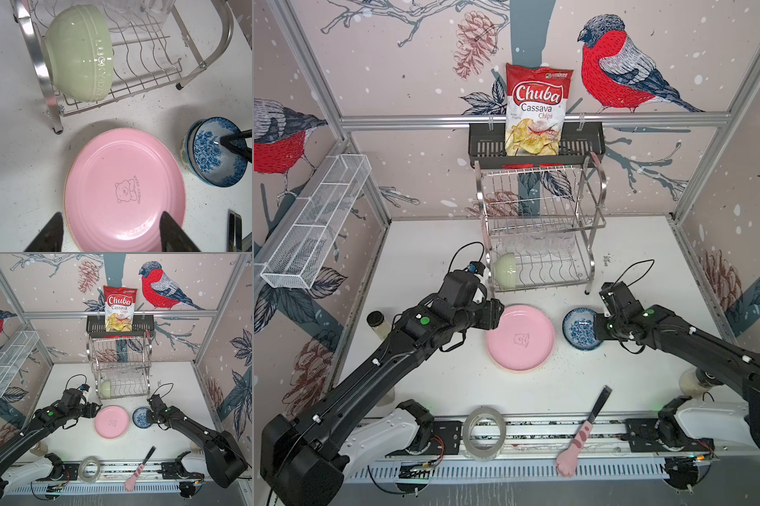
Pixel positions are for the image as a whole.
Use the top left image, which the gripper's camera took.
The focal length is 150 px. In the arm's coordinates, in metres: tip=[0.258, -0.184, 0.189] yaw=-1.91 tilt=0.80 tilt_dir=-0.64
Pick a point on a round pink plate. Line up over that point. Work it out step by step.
Round pink plate: pixel (120, 163)
Where the gripper would land: (80, 197)
Error right in the picture: about 0.070 m
Error up in the picture: about 0.049 m
Picture right, in the arm's axes = (cos(yaw), sin(yaw)) = (cos(-1.91), sin(-1.91)) = (-0.333, -0.943)
Picture up, in the arm's axes = (-sin(yaw), cos(yaw)) = (0.943, -0.333)
Move = error right * picture right + error up * picture up = 0.070 * (-0.333, -0.943) + 0.049 * (0.943, -0.333) = (0.023, -0.082) m
New position = tip + move = (0.258, -0.184) + (0.023, -0.082) = (0.281, -0.266) m
Distance to move = sqrt(0.023^2 + (-0.082)^2) = 0.085 m
Lined up to begin with (within 0.02 m)? 0.085 >= 0.02, so no
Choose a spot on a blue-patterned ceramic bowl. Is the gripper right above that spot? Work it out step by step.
Blue-patterned ceramic bowl: pixel (206, 150)
Where the gripper would land: (80, 197)
Error right in the picture: about 0.254 m
Error up in the picture: about 0.077 m
Picture right, in the arm's axes = (cos(yaw), sin(yaw)) = (cos(-1.91), sin(-1.91)) = (-0.333, -0.943)
Picture up, in the arm's axes = (-sin(yaw), cos(yaw)) = (0.943, -0.333)
Move = error right * picture right + error up * picture up = 0.254 * (-0.333, -0.943) + 0.077 * (0.943, -0.333) = (-0.012, -0.265) m
New position = tip + move = (0.258, -0.184) + (-0.012, -0.265) = (0.246, -0.449) m
Distance to move = sqrt((-0.012)^2 + (-0.265)^2) = 0.265 m
Lined up (within 0.02 m)? 0.265 >= 0.02, so no
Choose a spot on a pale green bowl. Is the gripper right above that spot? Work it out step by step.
Pale green bowl: pixel (76, 53)
Where the gripper would land: (80, 197)
Error right in the picture: about -0.025 m
Error up in the picture: about 0.148 m
Picture right, in the arm's axes = (cos(yaw), sin(yaw)) = (cos(-1.91), sin(-1.91)) = (-0.333, -0.943)
Picture up, in the arm's axes = (-sin(yaw), cos(yaw)) = (0.943, -0.333)
Move = error right * picture right + error up * picture up = -0.025 * (-0.333, -0.943) + 0.148 * (0.943, -0.333) = (0.148, -0.026) m
New position = tip + move = (0.258, -0.184) + (0.148, -0.026) = (0.406, -0.210) m
Distance to move = sqrt(0.148^2 + (-0.026)^2) = 0.150 m
Lined up (within 0.02 m)? 0.150 >= 0.02, so no
